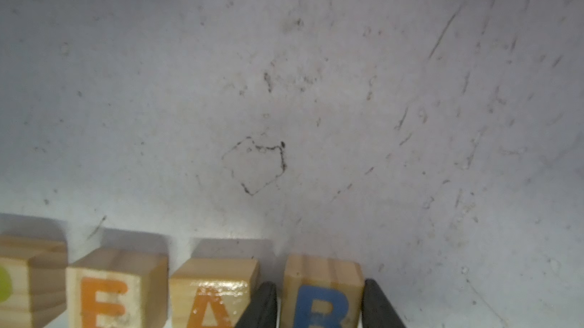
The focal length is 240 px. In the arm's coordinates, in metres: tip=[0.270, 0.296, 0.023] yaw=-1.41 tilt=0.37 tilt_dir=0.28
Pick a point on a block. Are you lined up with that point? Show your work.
Block: pixel (323, 283)
Where the gripper would land: (317, 294)
Offset right in the image ≈ 0.002 m
Offset up in the image ≈ 0.008 m
Image right, in the arm's axes = (cos(yaw), sin(yaw)) = (cos(-1.41), sin(-1.41)) = (0.160, -0.987)
Image up, in the arm's axes = (-sin(yaw), cos(yaw)) = (0.987, 0.160)
Move = offset right × image right + offset up × image up = 0.002 × (0.160, -0.987) + 0.008 × (0.987, 0.160) = (0.008, -0.001) m
New position = tip + move = (0.270, 0.296) + (0.008, -0.001) = (0.278, 0.295) m
Length of the move = √(0.008² + (-0.001)²) = 0.008 m
Lined up (within 0.02 m)? 0.008 < 0.02, so yes
